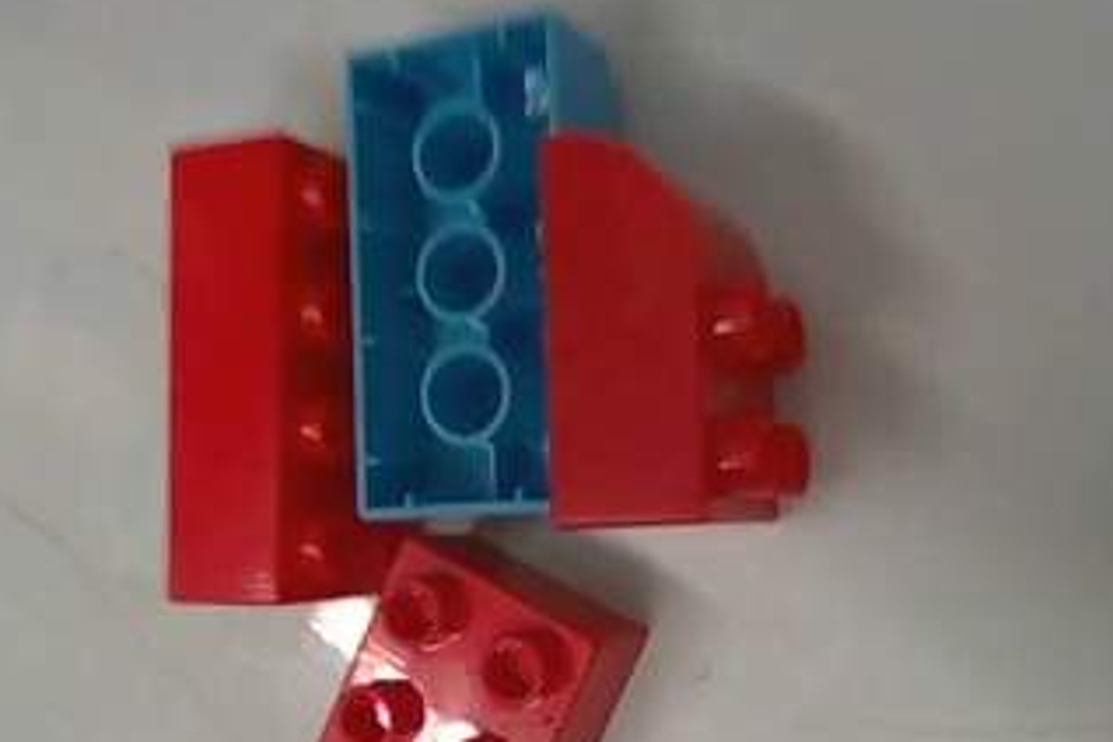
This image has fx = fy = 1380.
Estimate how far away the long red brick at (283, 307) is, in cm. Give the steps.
True size ≈ 6.3 cm
Edges: (283, 138), (283, 603)
Size in pixels = 603 - 138 = 465 px
Depth = focal length * true size / size in pixels = 1380 * 6.3 / 465 = 18.7 cm
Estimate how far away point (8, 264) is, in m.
0.25
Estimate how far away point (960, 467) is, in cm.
17.1
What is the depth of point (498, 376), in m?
0.18
